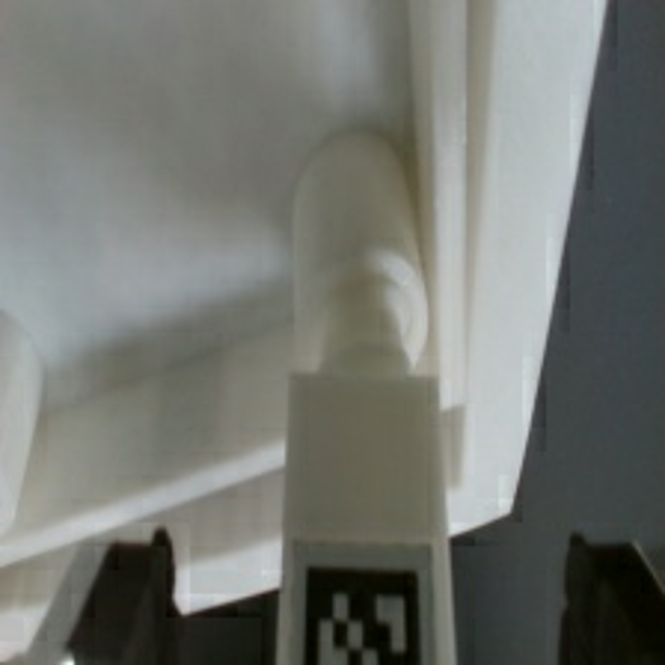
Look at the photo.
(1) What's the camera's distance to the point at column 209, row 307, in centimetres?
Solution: About 14.5 centimetres.
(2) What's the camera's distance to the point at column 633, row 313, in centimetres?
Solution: About 17.4 centimetres.
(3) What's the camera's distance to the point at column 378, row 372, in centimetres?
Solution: About 9.7 centimetres.
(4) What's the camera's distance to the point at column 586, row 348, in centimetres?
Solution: About 18.0 centimetres.
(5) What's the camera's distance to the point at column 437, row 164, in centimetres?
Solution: About 10.1 centimetres.
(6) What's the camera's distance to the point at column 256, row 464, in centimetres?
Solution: About 13.6 centimetres.
